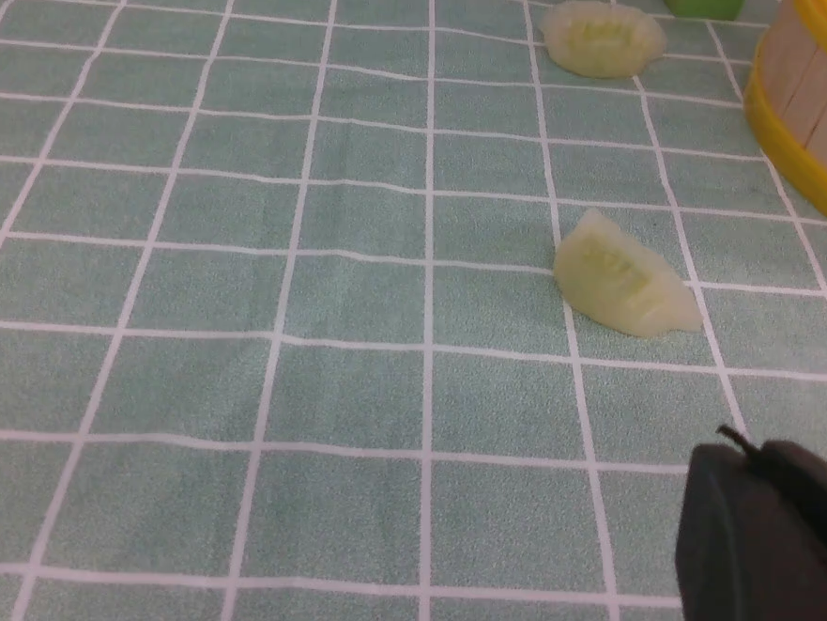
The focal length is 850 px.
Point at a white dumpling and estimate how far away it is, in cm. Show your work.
Location: (621, 286)
Endpoints: (562, 242), (686, 331)
Apparent size = √((686 - 562)² + (331 - 242)²) = 153 px
True size ≈ 5.2 cm
Depth = focal length · true size / apparent size = 850 · 5.2 / 153 = 28.9 cm
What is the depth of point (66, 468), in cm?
22.7
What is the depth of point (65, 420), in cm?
23.8
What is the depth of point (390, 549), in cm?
22.1
